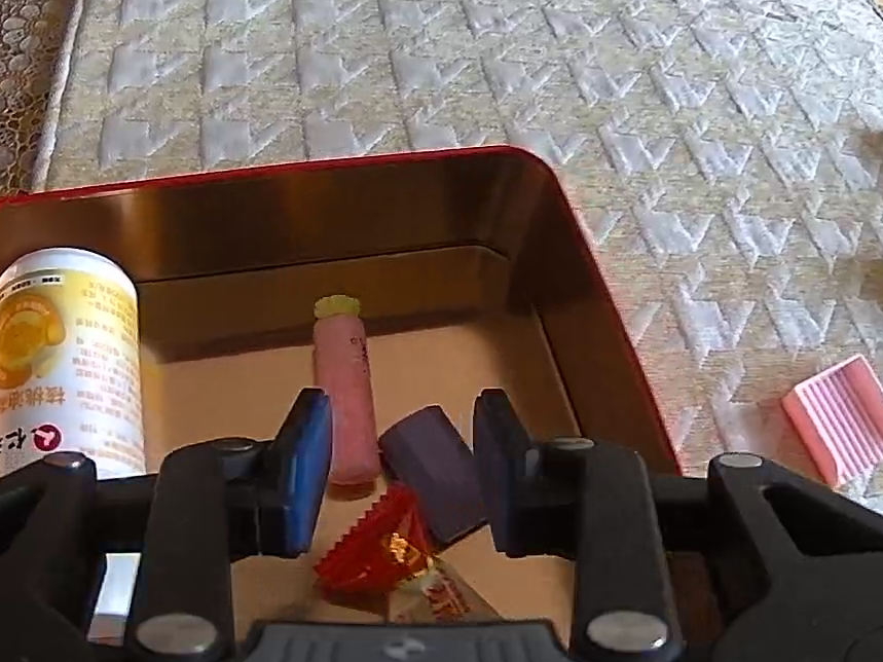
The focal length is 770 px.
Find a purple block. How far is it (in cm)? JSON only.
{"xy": [433, 469], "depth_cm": 21.5}
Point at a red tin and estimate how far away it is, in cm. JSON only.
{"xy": [258, 180], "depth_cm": 22.4}
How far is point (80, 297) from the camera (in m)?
0.202
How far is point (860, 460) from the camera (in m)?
0.244
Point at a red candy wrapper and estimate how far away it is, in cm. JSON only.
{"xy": [380, 550], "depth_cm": 19.0}
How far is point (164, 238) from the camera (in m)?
0.236
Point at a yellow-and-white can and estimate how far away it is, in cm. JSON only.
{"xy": [66, 372], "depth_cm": 18.6}
